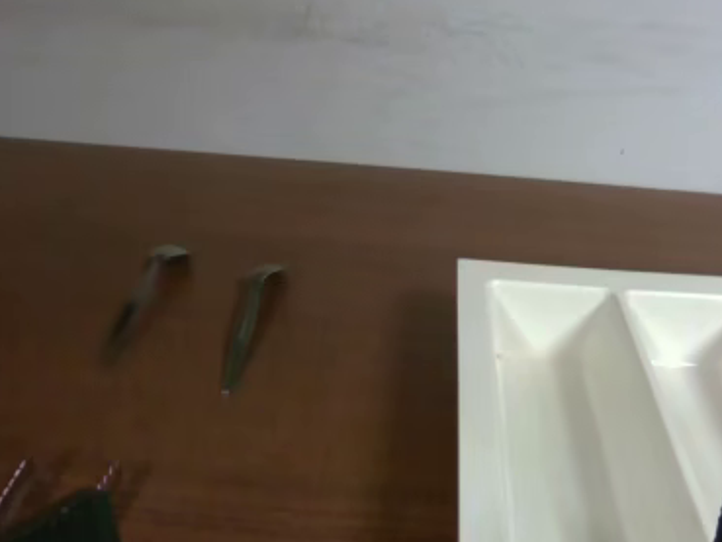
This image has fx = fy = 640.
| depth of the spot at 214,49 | 59.7 cm |
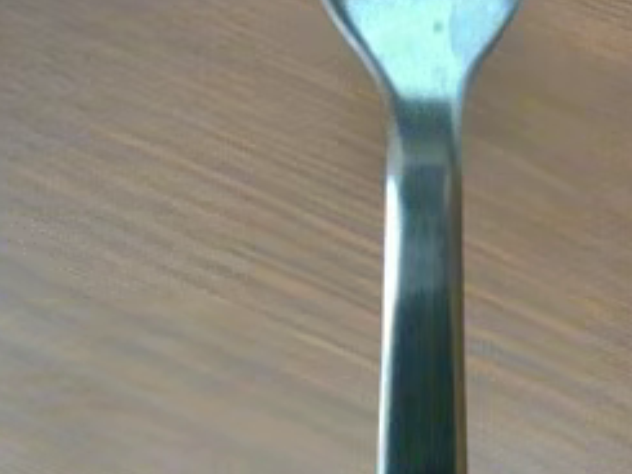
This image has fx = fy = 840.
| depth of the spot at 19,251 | 26.1 cm |
